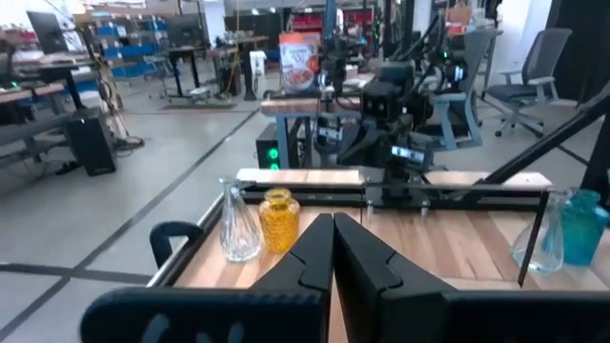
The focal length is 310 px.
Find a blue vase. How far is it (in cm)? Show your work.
Pixel: (583, 214)
Edge pixels: (584, 190), (584, 264)
Span in the image = 264 - 190 = 74 px
True span ~ 11.4 cm
Distance = focal length * true span / span in the image = 310 * 11.4 / 74 = 47.8 cm
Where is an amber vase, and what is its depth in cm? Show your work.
Pixel: (278, 209)
Edge pixels: (279, 189), (279, 252)
Span in the image = 252 - 189 = 63 px
True span ~ 11.2 cm
Distance = focal length * true span / span in the image = 310 * 11.2 / 63 = 55.1 cm
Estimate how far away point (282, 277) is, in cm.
6.1
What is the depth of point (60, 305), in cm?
159.9
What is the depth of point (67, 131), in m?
2.943
